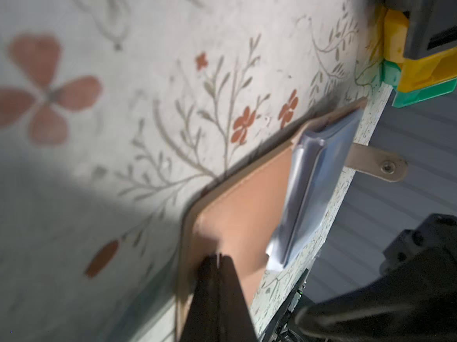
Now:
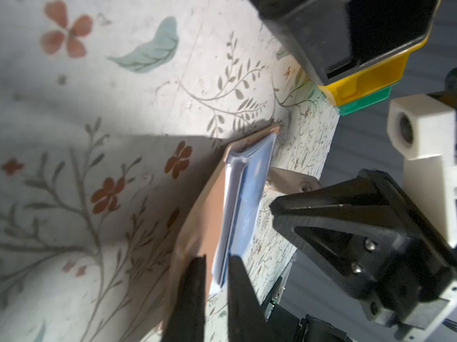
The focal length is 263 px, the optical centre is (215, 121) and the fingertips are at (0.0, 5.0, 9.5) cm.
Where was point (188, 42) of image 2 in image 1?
out of view
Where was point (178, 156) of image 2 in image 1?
[289, 105]
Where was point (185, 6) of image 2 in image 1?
out of view
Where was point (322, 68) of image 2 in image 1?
[429, 34]
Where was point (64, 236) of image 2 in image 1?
[210, 157]
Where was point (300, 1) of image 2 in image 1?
out of view
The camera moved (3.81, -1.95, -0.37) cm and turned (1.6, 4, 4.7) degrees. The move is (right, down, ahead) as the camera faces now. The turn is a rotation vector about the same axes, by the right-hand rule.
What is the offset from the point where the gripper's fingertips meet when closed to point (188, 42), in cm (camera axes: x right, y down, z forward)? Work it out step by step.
In image 1: out of view, so can't triangulate
Estimated depth ≈ 9.7 cm
Right of the camera ≈ -1.0 cm
Down from the camera ≈ -2.7 cm
Offset = (right, down, depth) - fingertips = (-1.0, -2.7, 9.7) - (0.0, 5.0, 9.5) = (-1.0, -7.7, 0.2) cm
Is that point where the fingertips would close? no
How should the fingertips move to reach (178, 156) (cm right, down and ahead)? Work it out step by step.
In image 1: (289, 105)
Lens distortion: small
With the camera's turn undone = (289, 105) rotated by (-1.6, -4, -4.7) degrees = (268, 107)
Parallax in x = 268 - 178 = 90 px
Pixels from centre = 268 - 215 = 53 px
Depth = (focal length · move right - pixels from centre · move ahead) / parallax = (263 · 3.81 - 53 · (-0.37)) / 90 = (1002.03 - (-19.61)) / 90 = 1021.64 / 90 = 11.4 cm
Right of the camera = (x - centre x) · depth / focal length = (178 - 215) · 11.4 / 263 = -1.6 cm
Down from the camera = (y - centre y) · depth / focal length = (156 - 121) · 11.4 / 263 = 1.5 cm
Offset = (right, down, depth) - fingertips = (-1.6, 1.5, 11.4) - (0.0, 5.0, 9.5) = (-1.6, -3.5, 1.9) cm
Is that point where the fingertips would close? no
